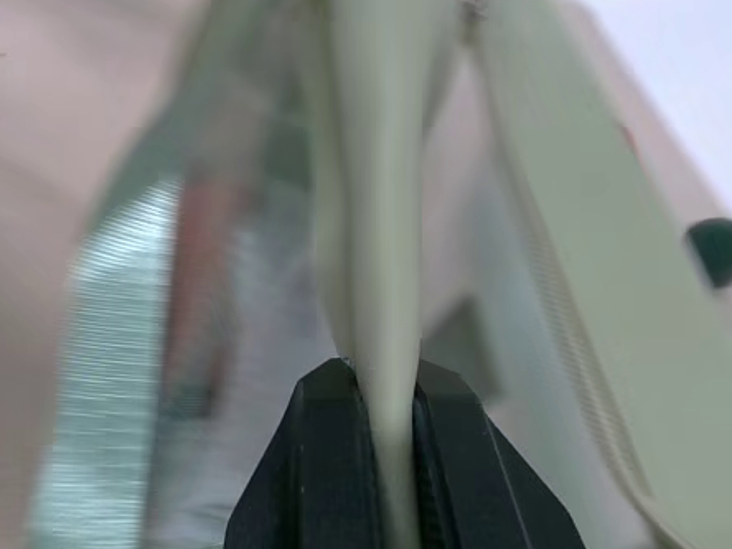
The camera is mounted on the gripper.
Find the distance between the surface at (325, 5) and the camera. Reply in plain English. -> The camera is separated from the surface at (325, 5) by 0.101 metres.
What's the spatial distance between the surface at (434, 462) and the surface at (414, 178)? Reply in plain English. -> The distance of the surface at (434, 462) from the surface at (414, 178) is about 0.041 metres.
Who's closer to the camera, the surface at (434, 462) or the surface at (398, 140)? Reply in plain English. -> In the comparison between the surface at (434, 462) and the surface at (398, 140), the closer to the camera is the surface at (434, 462).
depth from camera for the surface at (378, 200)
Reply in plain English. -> The camera depth at the surface at (378, 200) is 0.088 metres.
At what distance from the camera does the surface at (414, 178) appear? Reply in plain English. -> Seen from the camera, the surface at (414, 178) lies at a depth of 0.093 metres.
